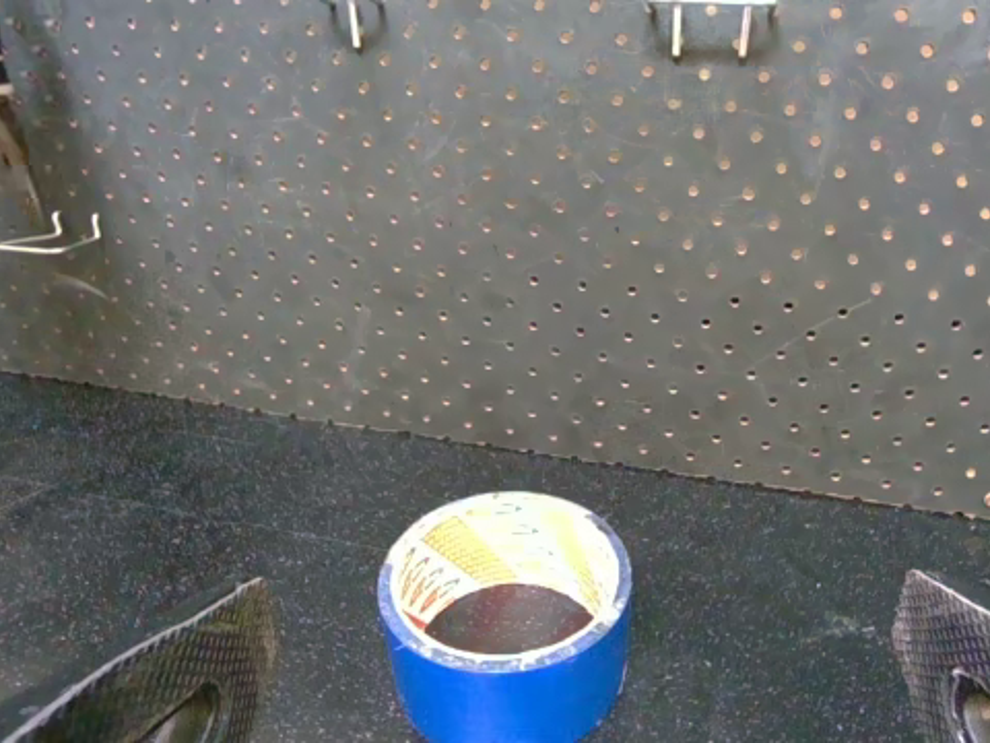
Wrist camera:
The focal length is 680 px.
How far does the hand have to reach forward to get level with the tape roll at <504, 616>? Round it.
About 13 cm.
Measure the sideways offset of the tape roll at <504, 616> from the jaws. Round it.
Left: 4 cm.
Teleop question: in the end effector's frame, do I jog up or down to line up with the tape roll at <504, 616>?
Down.
